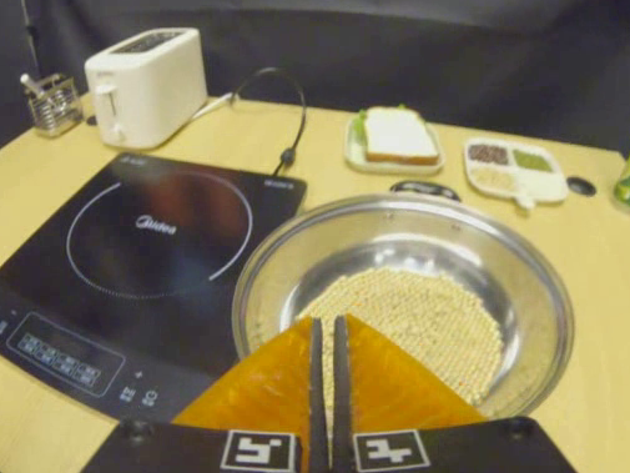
Camera distance of the induction cooktop near x=139, y=256 in millimetres? A rough figure will do.
365 mm
How far is the spot at pixel x=328, y=160 from where the picture was taken in millimetres? A rough figure will do.
603 mm
Which one is closer to the lens, the spot at pixel x=71, y=320 or the spot at pixel x=432, y=280, in this image?
the spot at pixel x=71, y=320
What's the camera's distance to the spot at pixel x=139, y=336 in millimetres? A rough figure will do.
302 mm
